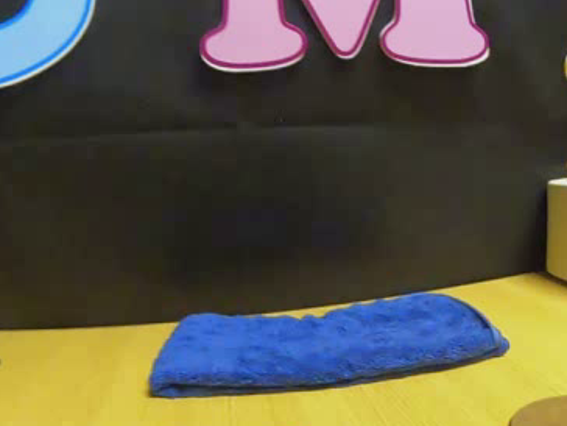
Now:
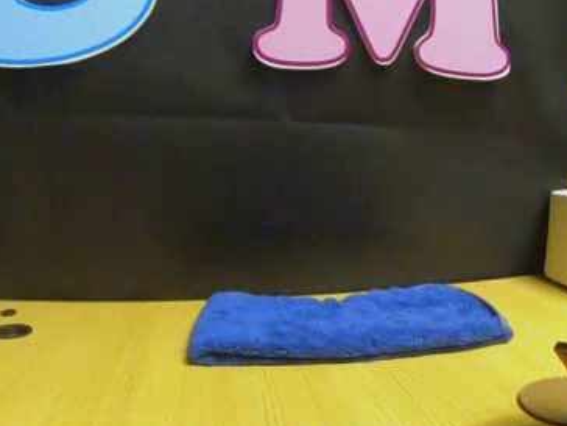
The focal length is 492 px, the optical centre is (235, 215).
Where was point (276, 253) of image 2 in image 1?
[249, 269]
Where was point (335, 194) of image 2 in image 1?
[306, 202]
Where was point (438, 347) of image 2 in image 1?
[422, 366]
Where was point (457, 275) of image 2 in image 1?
[449, 279]
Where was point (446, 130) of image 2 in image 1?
[423, 124]
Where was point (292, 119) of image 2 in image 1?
[251, 125]
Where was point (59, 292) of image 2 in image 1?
[32, 321]
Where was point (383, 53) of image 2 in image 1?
[345, 46]
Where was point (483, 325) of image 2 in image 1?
[474, 339]
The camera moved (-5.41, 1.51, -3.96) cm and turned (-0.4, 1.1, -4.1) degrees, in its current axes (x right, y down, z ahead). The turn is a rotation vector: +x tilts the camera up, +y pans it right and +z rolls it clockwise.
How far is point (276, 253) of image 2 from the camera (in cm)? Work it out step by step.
Same point in image 1: (249, 269)
Lens distortion: too large to triangulate
Depth ~ 64.6 cm
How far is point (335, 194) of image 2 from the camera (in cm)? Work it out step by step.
Same point in image 1: (306, 202)
Lens distortion: small
With the camera's turn undone = (306, 202) rotated by (0.4, -1.1, 4.1) degrees = (297, 203)
Parallax in x = 297 - 335 = -38 px
Pixels from centre = 297 - 235 = 62 px
Depth = (focal length * move right - pixels from centre * move ahead) / parallax = (492 * (-5.41) - 62 * (-3.96)) / (-38) = (-2661.72 - (-245.52)) / (-38) = -2416.2 / (-38) = 63.6 cm
